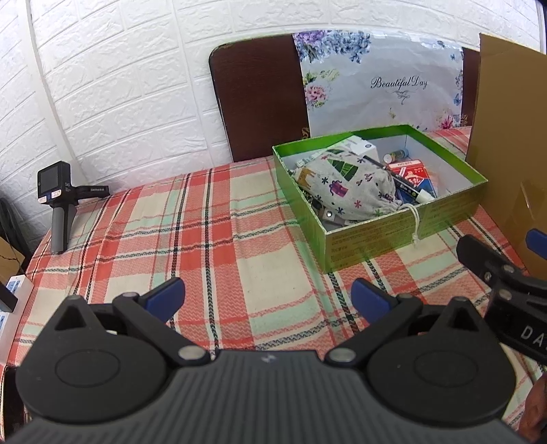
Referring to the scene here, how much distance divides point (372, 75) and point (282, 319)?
49.6cm

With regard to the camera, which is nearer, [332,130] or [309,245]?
[309,245]

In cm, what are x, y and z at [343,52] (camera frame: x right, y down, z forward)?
(15.1, -33.0, 40.7)

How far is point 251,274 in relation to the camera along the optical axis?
0.296m

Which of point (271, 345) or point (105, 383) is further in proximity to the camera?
point (271, 345)

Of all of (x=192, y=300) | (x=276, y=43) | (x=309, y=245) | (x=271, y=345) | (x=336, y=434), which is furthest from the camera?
(x=276, y=43)

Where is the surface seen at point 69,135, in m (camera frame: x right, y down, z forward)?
(-0.443, -0.191, 0.423)

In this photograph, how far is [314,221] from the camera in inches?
10.29

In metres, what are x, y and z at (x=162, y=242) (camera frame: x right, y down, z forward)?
(-0.157, 0.033, 0.362)

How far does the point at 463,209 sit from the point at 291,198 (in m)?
0.249

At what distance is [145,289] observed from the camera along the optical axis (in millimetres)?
296

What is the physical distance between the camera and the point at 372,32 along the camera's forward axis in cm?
38.6

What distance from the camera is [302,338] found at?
224 mm

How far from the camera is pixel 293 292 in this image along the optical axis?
26.6 cm

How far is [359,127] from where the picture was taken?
515 mm

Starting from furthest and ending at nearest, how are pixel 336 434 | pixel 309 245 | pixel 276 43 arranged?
pixel 276 43
pixel 309 245
pixel 336 434

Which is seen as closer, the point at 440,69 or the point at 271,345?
the point at 271,345

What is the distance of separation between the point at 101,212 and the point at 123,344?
1.645 feet

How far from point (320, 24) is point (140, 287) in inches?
21.80

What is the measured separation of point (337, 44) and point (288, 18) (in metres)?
0.107

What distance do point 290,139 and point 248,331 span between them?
15.66 inches

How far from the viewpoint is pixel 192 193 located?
453 millimetres

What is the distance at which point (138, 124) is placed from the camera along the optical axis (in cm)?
45.5
